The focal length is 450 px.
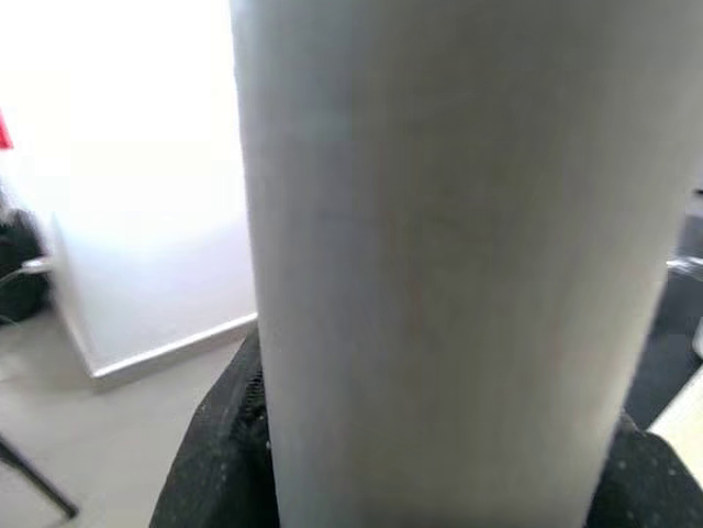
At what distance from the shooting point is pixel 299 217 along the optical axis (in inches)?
2.24

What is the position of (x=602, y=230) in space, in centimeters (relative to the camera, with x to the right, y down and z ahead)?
(2.9, -0.4, 5.0)

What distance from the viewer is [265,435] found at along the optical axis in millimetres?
64

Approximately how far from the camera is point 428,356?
5.5 centimetres

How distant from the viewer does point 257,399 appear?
0.066 meters

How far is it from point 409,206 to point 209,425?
41 mm

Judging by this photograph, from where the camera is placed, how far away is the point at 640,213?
0.168 ft

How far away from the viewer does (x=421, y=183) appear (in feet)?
0.160

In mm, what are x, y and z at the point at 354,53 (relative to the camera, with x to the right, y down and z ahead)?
(0, -22, 47)

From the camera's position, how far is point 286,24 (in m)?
0.050

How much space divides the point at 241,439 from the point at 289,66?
0.049m

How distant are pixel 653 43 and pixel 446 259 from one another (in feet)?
0.098

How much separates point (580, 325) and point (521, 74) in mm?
30

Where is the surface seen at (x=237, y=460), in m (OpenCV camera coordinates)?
(-0.015, 0.027, 0.059)

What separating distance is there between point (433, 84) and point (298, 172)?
1.9cm

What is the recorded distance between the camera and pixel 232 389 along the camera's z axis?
6.7cm

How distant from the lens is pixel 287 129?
0.178ft
